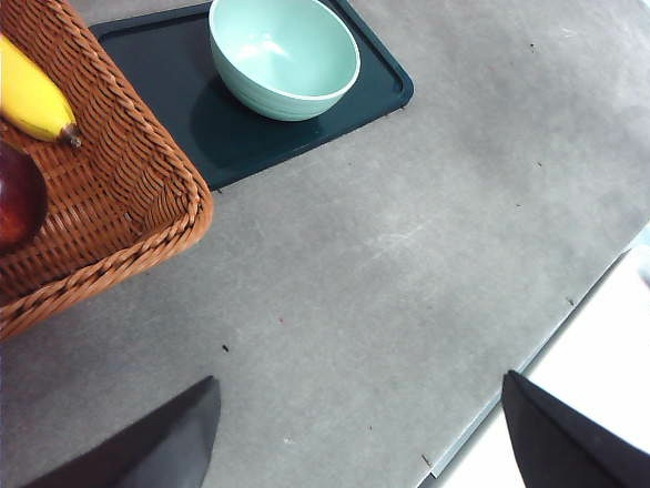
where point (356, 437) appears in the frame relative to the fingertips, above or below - Below.
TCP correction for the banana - 19.9 cm to the left / 5.7 cm up.
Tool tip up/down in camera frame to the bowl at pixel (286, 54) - Up.
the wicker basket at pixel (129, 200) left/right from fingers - 15.6 cm to the left.
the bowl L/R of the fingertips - Left.
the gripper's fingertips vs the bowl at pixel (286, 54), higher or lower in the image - Lower.
